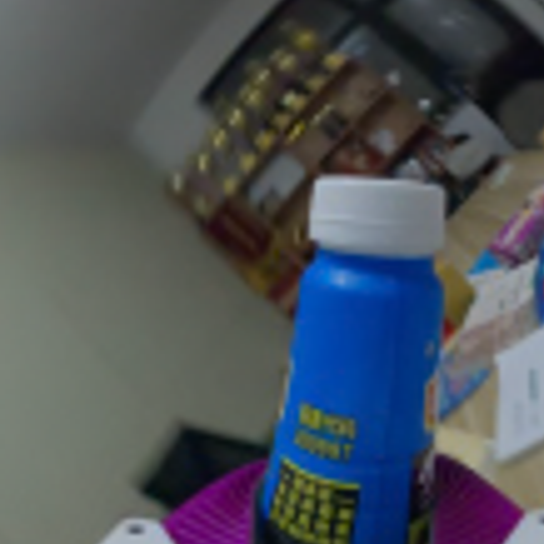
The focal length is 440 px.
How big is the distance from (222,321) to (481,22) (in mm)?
3061

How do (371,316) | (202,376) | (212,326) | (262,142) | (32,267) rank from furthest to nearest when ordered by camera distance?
(262,142) > (212,326) > (202,376) > (32,267) > (371,316)

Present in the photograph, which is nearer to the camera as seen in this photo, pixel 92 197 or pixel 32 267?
pixel 32 267

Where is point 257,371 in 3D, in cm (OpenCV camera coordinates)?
(-10.9, 64.1, 277.8)

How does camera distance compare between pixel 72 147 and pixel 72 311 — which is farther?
pixel 72 147

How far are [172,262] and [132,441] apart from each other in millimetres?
1507

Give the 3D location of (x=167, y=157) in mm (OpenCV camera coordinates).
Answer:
(-944, -998, 3673)

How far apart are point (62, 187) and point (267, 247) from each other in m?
1.67

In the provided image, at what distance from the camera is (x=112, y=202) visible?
302.2cm

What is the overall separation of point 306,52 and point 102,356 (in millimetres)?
2609

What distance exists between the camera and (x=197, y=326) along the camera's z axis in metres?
2.70

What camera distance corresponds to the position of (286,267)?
3.50 m

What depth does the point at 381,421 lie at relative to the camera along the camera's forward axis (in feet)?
0.28

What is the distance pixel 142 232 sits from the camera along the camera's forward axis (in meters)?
3.04

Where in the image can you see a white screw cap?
(381, 217)

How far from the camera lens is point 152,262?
287.9 cm

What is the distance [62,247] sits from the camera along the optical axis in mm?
2351

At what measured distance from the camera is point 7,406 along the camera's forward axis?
1468mm
